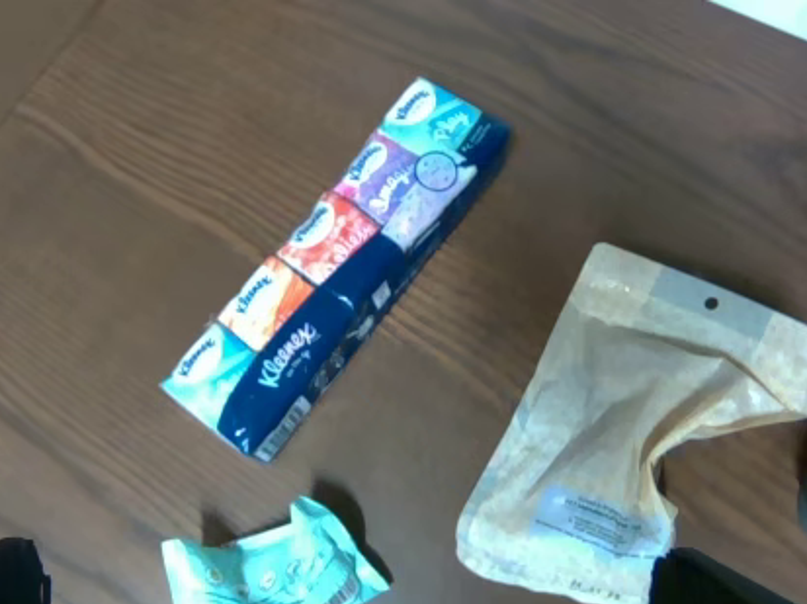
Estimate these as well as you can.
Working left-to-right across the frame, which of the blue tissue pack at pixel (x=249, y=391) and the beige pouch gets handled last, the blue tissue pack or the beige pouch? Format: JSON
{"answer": "the beige pouch"}
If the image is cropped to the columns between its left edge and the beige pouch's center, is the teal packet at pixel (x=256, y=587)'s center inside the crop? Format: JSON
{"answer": "yes"}
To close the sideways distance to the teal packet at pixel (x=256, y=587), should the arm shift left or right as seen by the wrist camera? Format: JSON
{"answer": "left"}
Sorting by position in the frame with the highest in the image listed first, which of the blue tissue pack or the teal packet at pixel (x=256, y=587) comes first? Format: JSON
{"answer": "the blue tissue pack"}
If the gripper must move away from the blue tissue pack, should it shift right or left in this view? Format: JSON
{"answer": "right"}
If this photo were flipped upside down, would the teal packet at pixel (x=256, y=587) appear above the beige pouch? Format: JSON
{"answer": "yes"}
